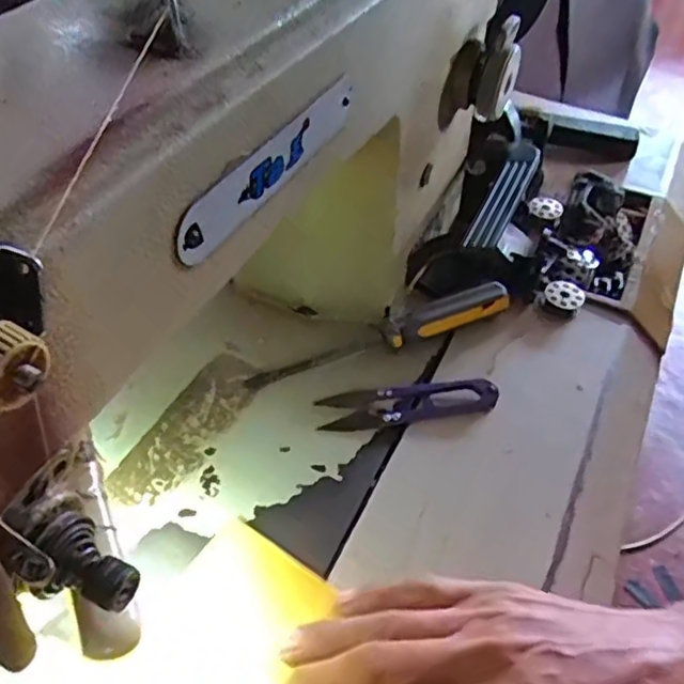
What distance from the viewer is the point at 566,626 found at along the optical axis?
257 mm

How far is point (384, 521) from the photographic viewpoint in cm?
33.3

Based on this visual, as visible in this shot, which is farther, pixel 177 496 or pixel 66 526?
pixel 177 496

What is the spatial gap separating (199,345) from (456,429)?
15.9 centimetres

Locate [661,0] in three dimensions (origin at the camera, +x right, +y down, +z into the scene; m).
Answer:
(1.105, -1.183, 2.342)

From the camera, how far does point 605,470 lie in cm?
37.4

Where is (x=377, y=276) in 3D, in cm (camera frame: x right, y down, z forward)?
(2.2, -4.0, 41.4)

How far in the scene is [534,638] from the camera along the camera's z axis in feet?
0.818

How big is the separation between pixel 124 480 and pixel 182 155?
0.699ft

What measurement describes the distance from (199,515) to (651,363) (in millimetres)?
298

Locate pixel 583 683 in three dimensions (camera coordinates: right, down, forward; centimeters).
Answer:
(8.4, 11.9, 23.6)

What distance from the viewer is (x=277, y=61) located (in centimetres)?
20.8

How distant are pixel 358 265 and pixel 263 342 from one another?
0.074 m

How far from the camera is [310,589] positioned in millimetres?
305

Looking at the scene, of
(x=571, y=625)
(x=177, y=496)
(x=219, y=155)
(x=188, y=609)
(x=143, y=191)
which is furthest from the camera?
(x=177, y=496)

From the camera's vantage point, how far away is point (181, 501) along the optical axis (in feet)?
1.100

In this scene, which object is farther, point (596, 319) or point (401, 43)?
point (596, 319)

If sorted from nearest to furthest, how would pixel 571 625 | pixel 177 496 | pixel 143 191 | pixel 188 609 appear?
pixel 143 191
pixel 571 625
pixel 188 609
pixel 177 496

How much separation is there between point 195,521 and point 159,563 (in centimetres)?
2.6

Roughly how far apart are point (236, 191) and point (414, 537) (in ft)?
0.646

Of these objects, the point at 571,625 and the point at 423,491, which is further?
the point at 423,491

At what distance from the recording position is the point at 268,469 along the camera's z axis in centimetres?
35.3

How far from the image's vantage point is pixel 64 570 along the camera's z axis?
18.2cm
